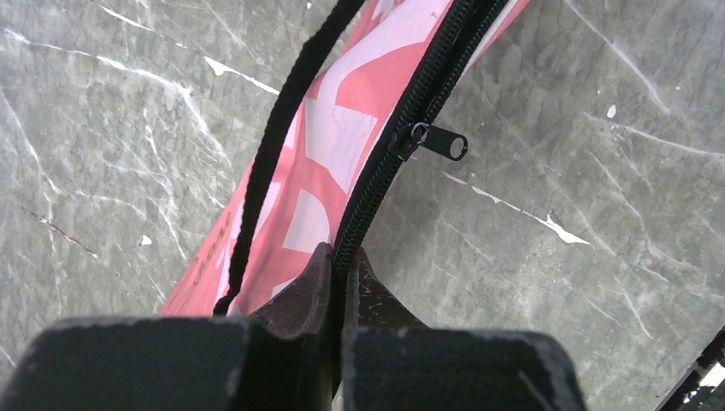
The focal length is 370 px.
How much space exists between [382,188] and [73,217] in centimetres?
39.0

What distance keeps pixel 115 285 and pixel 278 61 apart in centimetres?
27.7

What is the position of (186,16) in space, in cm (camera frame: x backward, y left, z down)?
(-30.4, 14.5, -15.9)

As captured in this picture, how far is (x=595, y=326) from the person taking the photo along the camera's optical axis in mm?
266

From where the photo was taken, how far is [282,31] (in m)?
0.29

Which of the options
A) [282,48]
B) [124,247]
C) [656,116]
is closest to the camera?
[656,116]

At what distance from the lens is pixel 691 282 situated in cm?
24.7

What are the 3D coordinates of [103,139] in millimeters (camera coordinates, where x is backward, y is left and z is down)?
(-344, 243, -65)

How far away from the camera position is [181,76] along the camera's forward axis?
0.31 m

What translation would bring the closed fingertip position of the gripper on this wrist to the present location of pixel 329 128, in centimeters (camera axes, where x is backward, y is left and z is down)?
(-1.1, 0.8, -5.2)

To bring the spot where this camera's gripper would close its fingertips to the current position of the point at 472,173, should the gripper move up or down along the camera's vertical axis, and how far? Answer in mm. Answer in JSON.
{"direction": "up", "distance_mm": 43}

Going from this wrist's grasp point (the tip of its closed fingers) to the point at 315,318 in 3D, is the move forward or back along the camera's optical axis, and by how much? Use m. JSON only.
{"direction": "back", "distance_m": 0.072}

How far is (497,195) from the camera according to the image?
0.879 feet

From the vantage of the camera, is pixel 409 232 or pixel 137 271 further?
pixel 137 271

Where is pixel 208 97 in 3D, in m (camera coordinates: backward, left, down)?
(-0.311, 0.130, -0.093)

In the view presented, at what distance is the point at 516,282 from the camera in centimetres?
27.5

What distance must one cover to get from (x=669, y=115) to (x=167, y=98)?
38.0cm

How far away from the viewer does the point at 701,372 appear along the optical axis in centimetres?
25.4

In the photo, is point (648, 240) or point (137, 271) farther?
point (137, 271)

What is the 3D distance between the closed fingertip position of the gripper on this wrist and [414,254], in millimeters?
149

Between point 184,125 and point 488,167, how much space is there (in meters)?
0.26

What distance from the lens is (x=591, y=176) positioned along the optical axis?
0.25m

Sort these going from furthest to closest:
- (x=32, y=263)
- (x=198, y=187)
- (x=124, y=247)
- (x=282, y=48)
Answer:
(x=32, y=263)
(x=124, y=247)
(x=198, y=187)
(x=282, y=48)

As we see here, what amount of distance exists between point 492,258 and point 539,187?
61mm

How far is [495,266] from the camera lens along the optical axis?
276mm

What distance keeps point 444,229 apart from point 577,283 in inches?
4.01
